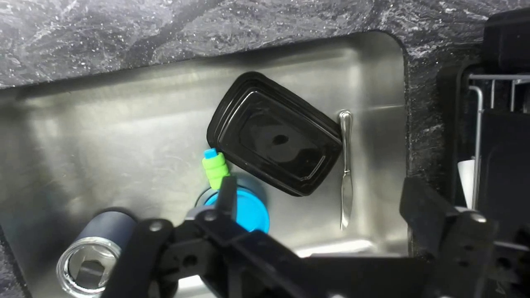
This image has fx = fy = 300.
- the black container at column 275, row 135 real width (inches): 5.7
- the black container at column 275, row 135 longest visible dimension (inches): 8.1
